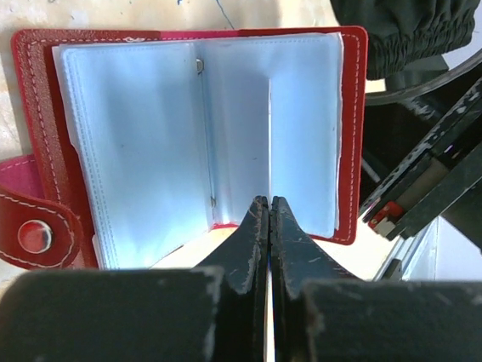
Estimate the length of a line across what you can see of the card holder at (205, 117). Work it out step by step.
True size ≈ 10.6 cm
Edge pixels: (79, 157), (340, 145)
Apparent size = √((340 − 79)² + (157 − 145)²) = 261 px
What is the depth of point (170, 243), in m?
0.17
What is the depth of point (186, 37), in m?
0.17
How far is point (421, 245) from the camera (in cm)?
59.2
